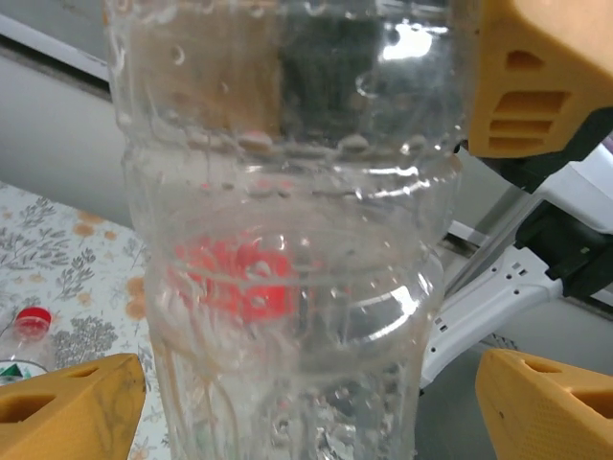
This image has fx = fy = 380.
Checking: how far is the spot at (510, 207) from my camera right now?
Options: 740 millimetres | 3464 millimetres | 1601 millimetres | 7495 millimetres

740 millimetres

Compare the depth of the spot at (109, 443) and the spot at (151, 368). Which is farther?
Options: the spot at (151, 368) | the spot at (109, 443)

the spot at (151, 368)

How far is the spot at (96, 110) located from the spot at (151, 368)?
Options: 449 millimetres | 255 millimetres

449 millimetres

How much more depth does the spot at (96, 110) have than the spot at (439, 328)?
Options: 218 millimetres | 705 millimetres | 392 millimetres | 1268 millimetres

218 millimetres

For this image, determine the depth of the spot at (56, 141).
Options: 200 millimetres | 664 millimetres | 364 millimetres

664 millimetres

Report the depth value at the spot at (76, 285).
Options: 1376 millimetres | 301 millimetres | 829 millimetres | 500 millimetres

500 millimetres

